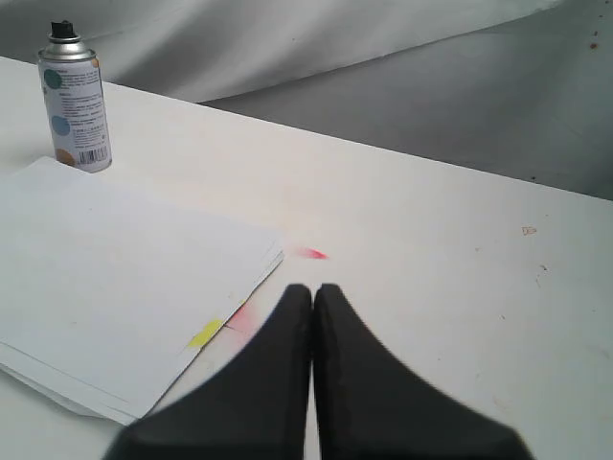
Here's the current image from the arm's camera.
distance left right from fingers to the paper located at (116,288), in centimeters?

left by 15.7

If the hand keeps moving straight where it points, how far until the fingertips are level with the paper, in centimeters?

25.2

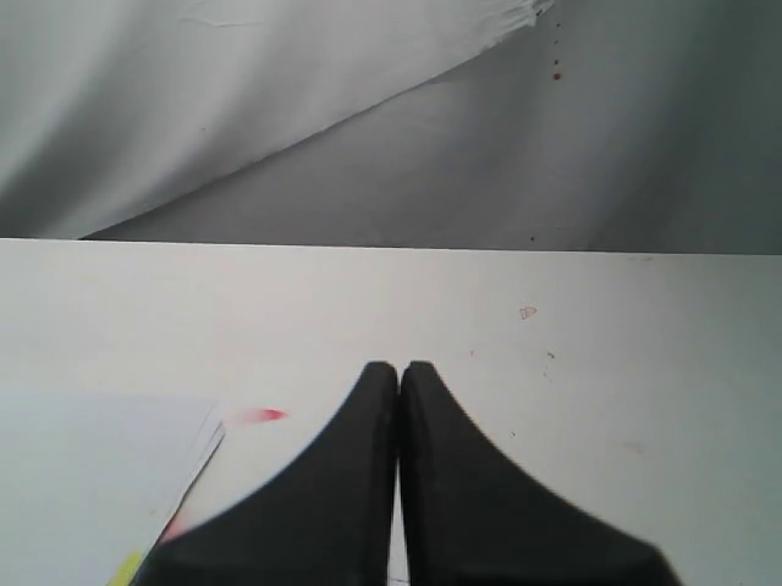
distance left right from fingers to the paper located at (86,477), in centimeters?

left by 19.6

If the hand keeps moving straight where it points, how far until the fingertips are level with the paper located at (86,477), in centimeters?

22.5

